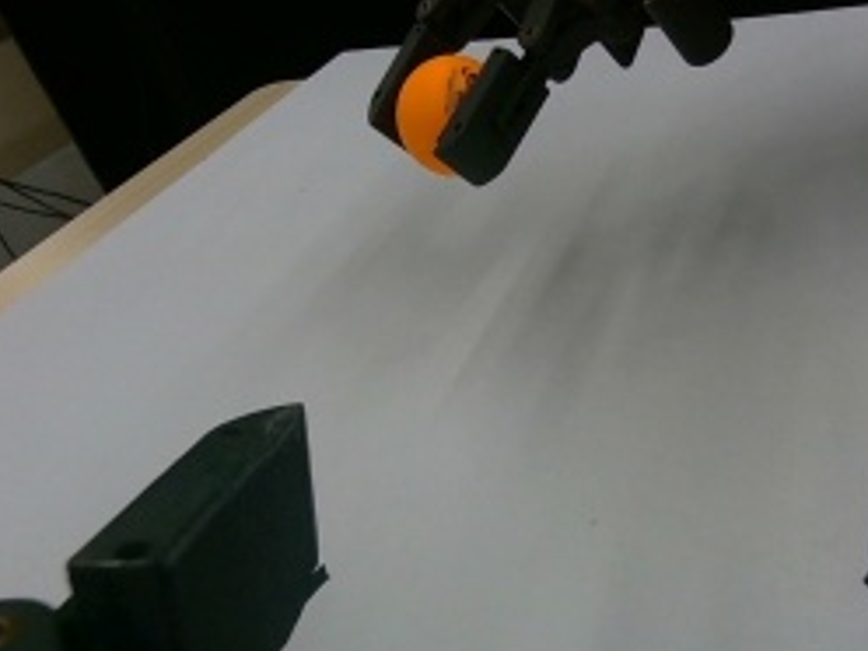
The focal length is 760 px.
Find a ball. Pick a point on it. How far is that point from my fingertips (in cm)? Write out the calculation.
Where the fingertips would meet: pixel (597, 442), depth ≈ 11.4 cm
Ball: pixel (428, 113), depth ≈ 25.4 cm
Forward = object depth − fingertip depth = 25.4 − 11.4 = 14.0 cm
Right of the fingertips ≈ -4.4 cm
Down from the fingertips ≈ -10.1 cm
Total distance = √(forward² + right² + down²) = √(14.0² + (-4.4)² + (-10.1)²) = 17.8 cm
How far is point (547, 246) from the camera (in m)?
0.370
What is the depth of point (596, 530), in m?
0.237
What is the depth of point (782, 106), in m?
0.441
